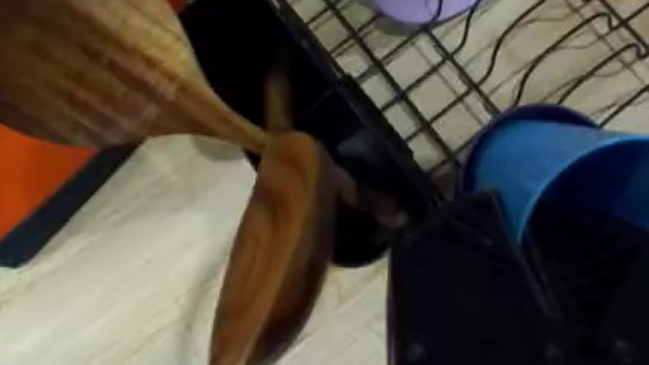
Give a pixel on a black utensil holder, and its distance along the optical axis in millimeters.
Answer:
(277,60), 300 millimeters

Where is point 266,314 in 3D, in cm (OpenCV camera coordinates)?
(-1.3, 3.0, 12.8)

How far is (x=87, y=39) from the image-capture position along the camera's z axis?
207mm

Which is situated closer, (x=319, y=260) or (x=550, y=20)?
(x=319, y=260)

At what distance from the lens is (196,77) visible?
22.4 centimetres

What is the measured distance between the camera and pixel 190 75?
223 millimetres

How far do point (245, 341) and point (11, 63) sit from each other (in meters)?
0.13

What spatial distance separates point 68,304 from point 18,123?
0.701 ft

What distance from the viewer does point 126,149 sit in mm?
386

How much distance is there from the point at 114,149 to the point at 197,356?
0.15m

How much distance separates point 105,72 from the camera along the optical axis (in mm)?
214

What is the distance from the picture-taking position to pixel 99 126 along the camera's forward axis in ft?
0.71

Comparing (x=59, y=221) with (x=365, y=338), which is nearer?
(x=365, y=338)

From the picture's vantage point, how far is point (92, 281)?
0.38m

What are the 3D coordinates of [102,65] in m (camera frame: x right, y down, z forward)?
(-0.082, -0.044, 0.213)

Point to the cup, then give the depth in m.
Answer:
[607,188], 0.234 m

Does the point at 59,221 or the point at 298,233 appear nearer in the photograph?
the point at 298,233

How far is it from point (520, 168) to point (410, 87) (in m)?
0.18

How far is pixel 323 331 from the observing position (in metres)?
0.36
